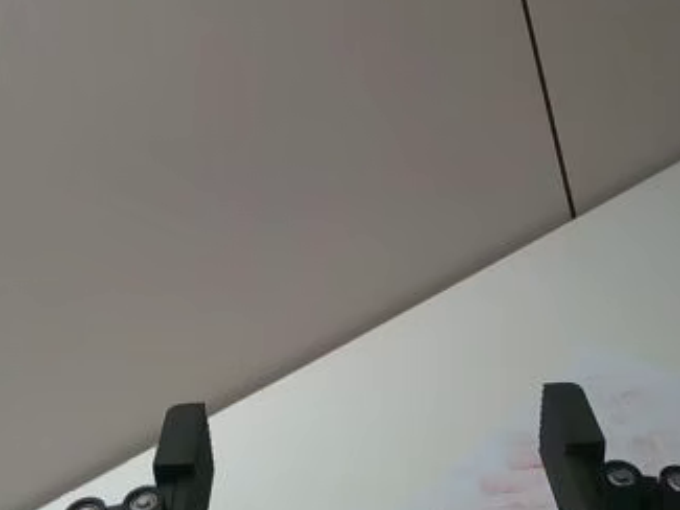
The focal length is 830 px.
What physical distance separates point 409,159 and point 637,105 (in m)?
0.21

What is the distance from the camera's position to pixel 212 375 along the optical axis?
1.624 ft

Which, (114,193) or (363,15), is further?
(363,15)

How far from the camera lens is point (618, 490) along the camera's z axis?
158mm

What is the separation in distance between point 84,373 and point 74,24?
0.615 ft

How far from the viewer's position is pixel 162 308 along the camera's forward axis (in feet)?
1.54

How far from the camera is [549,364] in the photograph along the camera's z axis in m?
0.45

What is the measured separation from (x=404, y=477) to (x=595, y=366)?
0.12 meters

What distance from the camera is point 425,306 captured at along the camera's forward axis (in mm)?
543

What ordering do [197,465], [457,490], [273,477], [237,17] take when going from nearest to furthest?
[197,465] → [457,490] → [273,477] → [237,17]

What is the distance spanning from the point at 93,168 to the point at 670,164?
449 mm

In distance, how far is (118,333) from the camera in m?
0.46

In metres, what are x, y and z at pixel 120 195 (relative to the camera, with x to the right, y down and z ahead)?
(-0.119, -0.033, 0.445)

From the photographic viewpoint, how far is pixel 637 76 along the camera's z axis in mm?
615

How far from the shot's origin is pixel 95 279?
1.472ft

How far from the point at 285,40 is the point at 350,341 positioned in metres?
0.19

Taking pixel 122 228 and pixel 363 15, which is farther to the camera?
pixel 363 15

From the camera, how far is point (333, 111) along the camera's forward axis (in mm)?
497

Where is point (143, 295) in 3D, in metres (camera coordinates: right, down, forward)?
(-0.109, 0.022, 0.464)

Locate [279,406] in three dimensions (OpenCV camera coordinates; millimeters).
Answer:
(-34, 84, 479)

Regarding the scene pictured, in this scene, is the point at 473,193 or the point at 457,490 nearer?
the point at 457,490

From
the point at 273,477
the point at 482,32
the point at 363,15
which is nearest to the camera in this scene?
the point at 273,477

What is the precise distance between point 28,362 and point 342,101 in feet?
0.76
